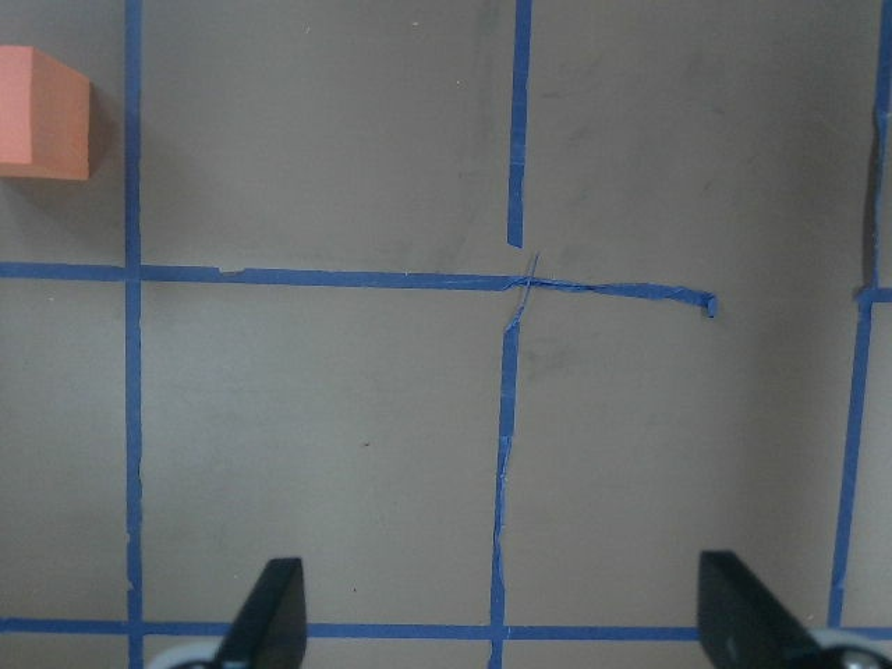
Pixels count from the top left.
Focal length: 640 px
To be level with the orange block, the gripper must still advance 21.8 cm.
The orange block is positioned to the gripper's left.
Judging by the wrist camera, the tool tip reaches alignment with the orange block by moving up.
